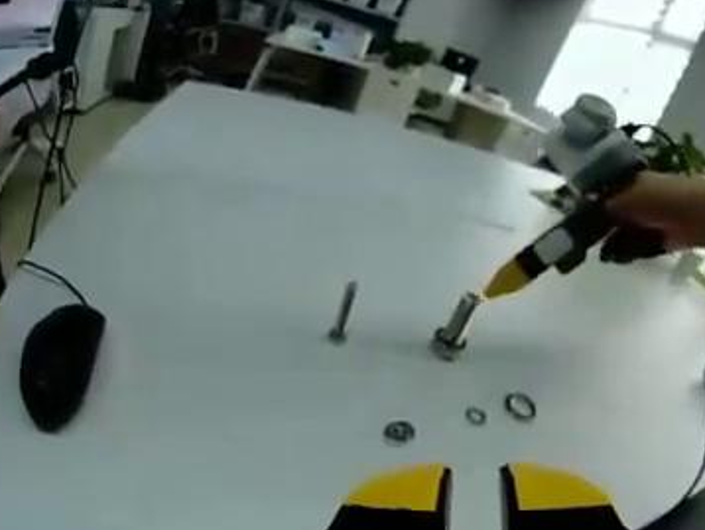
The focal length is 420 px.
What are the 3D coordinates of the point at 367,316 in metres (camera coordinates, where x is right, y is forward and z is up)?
(0.015, 0.424, -0.052)

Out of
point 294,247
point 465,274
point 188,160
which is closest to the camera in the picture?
point 294,247

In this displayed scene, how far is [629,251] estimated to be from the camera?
0.973 feet

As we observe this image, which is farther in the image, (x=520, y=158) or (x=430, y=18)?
(x=430, y=18)

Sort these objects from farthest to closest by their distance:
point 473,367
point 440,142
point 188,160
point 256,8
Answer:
point 256,8, point 440,142, point 188,160, point 473,367

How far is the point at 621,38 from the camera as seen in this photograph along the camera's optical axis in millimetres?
2882

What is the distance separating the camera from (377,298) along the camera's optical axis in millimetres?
454

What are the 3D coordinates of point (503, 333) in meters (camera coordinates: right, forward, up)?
(0.172, 0.455, -0.080)

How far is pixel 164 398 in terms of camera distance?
278 mm

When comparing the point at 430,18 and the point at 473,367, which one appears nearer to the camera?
the point at 473,367

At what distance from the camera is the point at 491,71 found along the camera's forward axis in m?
4.92

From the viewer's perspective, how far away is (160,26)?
135.94 inches

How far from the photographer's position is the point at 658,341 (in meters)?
0.54

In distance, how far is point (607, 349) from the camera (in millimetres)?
485

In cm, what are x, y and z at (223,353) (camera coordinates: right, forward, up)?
(-11.0, 33.2, -7.0)

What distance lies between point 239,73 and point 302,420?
5398 mm

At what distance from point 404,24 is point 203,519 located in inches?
229.28

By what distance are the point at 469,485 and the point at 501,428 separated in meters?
0.07

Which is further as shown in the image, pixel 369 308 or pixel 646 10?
pixel 646 10

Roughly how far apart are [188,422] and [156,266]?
18.5 centimetres

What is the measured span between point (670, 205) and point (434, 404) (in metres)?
0.26

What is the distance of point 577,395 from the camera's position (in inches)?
15.33

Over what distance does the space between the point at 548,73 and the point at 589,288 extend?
4.21 metres
